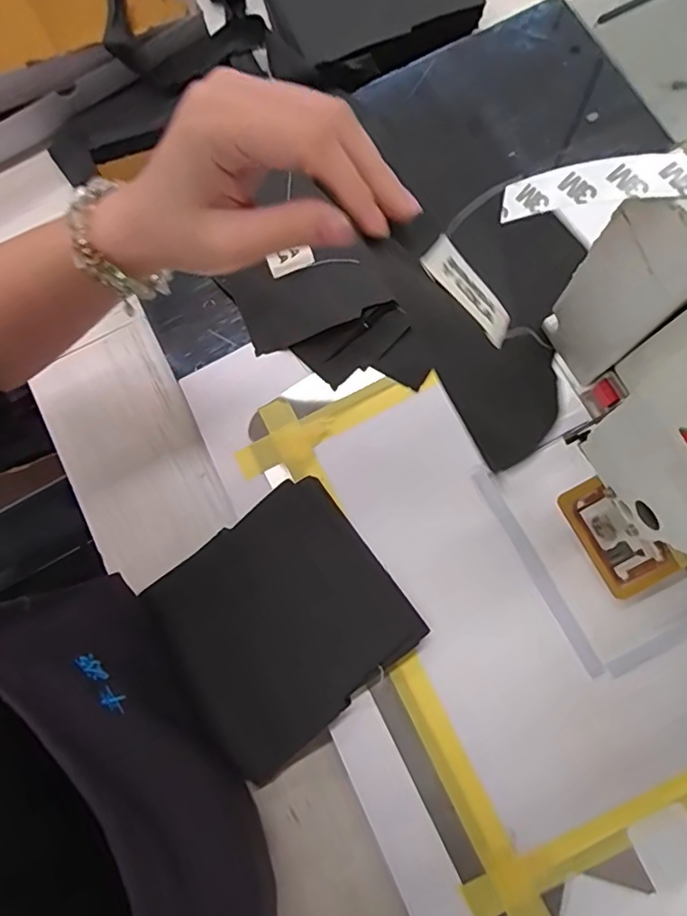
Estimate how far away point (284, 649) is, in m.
0.385
